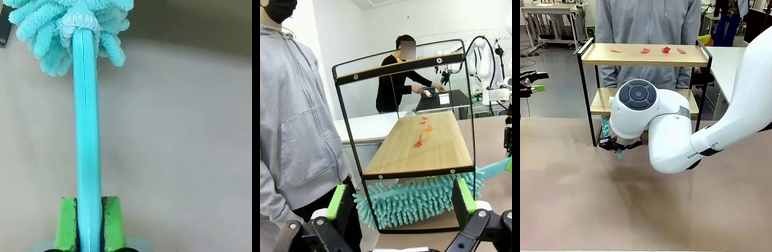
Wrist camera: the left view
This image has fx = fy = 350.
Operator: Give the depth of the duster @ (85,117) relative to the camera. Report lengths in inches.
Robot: Roughly 5 in.
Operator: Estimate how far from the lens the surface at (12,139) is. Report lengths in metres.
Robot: Roughly 0.25 m.
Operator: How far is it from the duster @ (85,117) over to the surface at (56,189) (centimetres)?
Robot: Roughly 12 cm.
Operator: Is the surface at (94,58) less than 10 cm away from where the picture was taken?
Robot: No.
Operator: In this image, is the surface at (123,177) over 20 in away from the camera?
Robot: No.
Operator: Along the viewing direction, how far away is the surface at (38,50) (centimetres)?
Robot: Roughly 15 cm.
